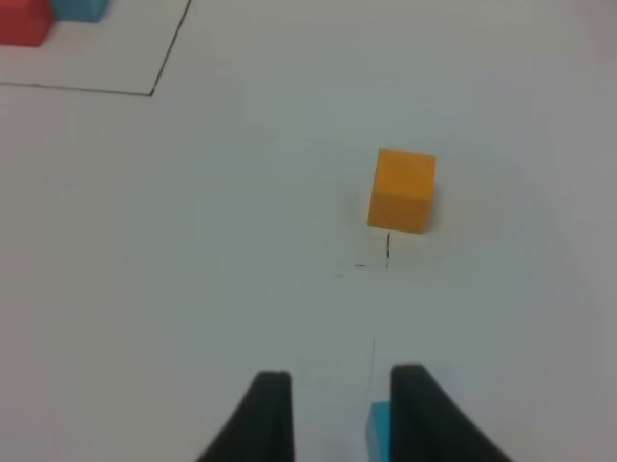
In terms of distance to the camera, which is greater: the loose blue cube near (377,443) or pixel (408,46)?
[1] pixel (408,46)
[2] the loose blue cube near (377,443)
[1] pixel (408,46)

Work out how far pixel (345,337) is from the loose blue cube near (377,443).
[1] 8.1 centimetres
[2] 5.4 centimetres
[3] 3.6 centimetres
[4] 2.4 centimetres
[1] 8.1 centimetres

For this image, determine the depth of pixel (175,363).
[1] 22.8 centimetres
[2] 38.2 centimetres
[2] 38.2 centimetres

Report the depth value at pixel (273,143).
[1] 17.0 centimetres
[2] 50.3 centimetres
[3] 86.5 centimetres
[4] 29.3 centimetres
[2] 50.3 centimetres

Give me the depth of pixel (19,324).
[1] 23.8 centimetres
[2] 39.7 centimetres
[2] 39.7 centimetres

